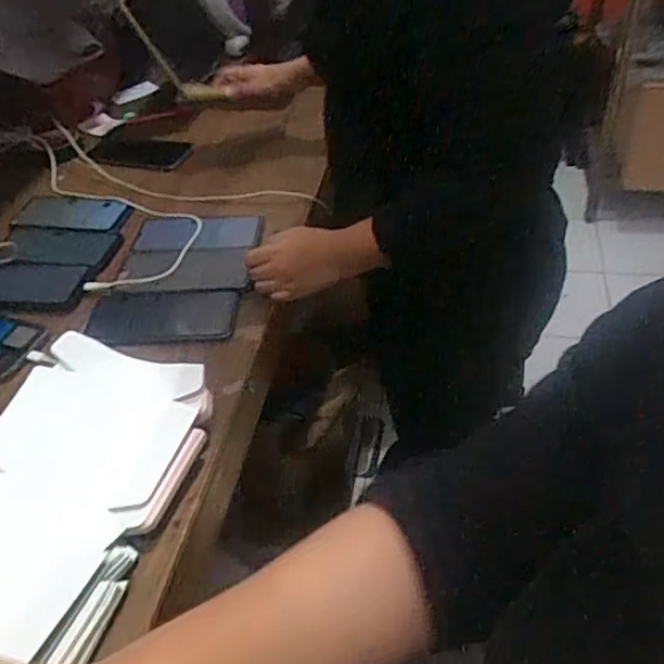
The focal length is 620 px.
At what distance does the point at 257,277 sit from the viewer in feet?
2.224

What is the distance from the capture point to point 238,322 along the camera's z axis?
671 mm

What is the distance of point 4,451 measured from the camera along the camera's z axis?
54.2 cm

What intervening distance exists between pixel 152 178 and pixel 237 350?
382 millimetres

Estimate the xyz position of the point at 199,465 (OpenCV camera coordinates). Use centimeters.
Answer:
(-11.8, 11.9, 55.4)

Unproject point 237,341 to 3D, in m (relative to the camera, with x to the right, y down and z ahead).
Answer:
(-0.100, 0.010, 0.656)

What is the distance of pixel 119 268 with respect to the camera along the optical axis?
0.730m

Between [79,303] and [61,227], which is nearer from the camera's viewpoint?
[79,303]

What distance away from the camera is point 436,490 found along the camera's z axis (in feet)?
2.256

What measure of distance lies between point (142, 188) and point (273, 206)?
19.8 cm

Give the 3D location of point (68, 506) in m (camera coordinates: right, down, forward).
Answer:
(-0.224, 0.148, 0.532)

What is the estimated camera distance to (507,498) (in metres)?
0.689

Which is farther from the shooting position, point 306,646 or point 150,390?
point 150,390

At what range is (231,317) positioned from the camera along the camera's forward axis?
0.680 m

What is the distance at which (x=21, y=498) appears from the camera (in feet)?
1.732

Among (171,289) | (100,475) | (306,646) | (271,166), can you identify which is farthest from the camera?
(271,166)

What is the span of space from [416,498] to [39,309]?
470mm

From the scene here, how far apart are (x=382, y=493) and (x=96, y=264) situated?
1.417 feet

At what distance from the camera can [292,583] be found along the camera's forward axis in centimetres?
35.1

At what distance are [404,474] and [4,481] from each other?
1.274ft

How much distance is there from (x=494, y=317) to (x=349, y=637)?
44.4 cm

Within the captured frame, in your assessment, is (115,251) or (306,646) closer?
(306,646)

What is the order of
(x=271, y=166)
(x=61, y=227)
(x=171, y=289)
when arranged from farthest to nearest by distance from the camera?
(x=271, y=166) > (x=61, y=227) > (x=171, y=289)
